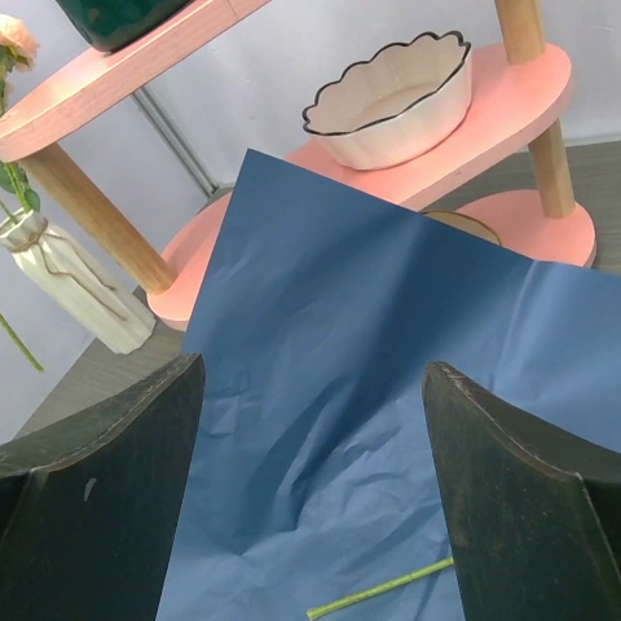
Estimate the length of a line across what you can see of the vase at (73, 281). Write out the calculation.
Actual size ≈ 7.4 cm
Opposite edges: (56, 300), (94, 259)
Apparent size = √((94 - 56)² + (300 - 259)²) = 56 px
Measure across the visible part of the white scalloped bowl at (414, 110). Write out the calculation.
Actual size ≈ 11.8 cm
Opposite edges: (322, 144), (470, 64)
Apparent size = √((470 - 322)² + (144 - 64)²) = 168 px
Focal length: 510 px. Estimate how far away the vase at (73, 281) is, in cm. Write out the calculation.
Distance from the camera = focal length · actual size / apparent size = 510 · 7.4 / 56 = 67.4 cm
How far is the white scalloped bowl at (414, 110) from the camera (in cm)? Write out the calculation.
Distance from the camera = focal length · actual size / apparent size = 510 · 11.8 / 168 = 35.8 cm
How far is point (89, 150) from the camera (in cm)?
88.9
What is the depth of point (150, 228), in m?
0.99
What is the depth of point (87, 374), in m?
0.78
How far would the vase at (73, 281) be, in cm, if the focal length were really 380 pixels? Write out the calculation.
Distance from the camera = focal length · actual size / apparent size = 380 · 7.4 / 56 = 50.2 cm
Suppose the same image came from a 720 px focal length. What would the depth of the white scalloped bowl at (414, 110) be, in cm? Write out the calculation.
Distance from the camera = focal length · actual size / apparent size = 720 · 11.8 / 168 = 50.6 cm
